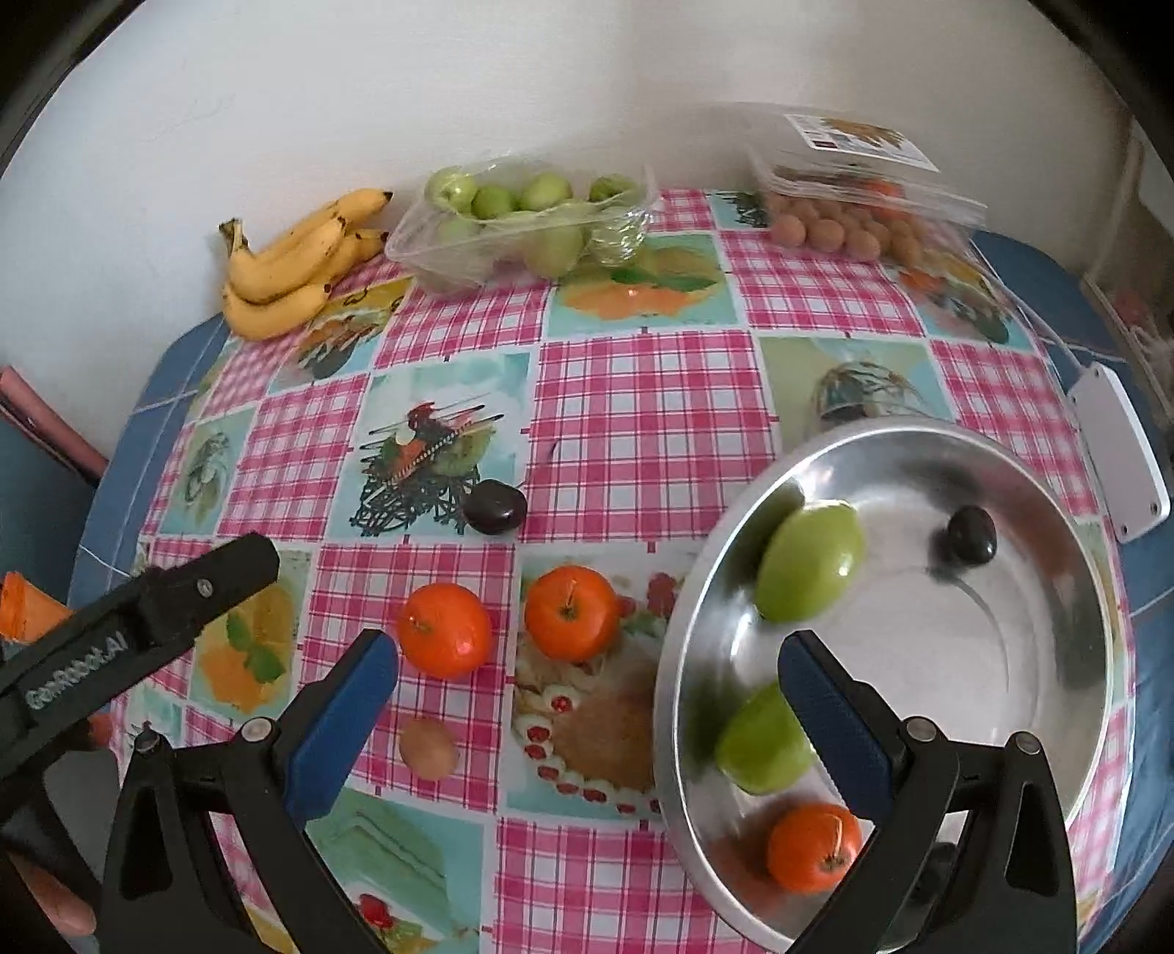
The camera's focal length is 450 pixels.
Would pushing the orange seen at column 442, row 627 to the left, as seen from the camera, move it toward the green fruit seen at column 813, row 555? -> no
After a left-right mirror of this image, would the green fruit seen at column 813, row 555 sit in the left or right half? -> left
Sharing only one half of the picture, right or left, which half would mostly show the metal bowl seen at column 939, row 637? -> right
